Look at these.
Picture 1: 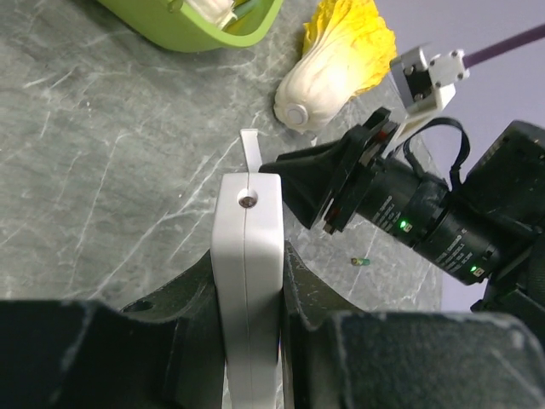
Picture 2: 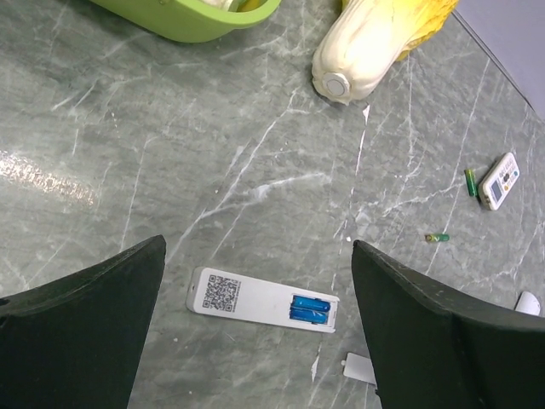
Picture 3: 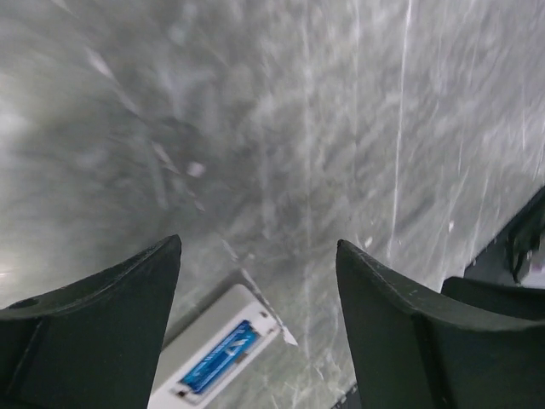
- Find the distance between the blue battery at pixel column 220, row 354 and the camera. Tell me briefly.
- It's roughly 6.9 inches from the lens.
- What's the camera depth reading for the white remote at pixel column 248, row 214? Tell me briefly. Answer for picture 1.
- The depth is 3.7 inches.
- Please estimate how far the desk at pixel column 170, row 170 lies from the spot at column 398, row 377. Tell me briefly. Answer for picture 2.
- It comes to 9.1 inches.
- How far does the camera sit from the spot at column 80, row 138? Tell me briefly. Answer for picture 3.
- The camera is 5.0 inches from the spot at column 80, row 138.
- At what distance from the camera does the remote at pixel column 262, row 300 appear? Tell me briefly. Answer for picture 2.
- That's 11.2 inches.
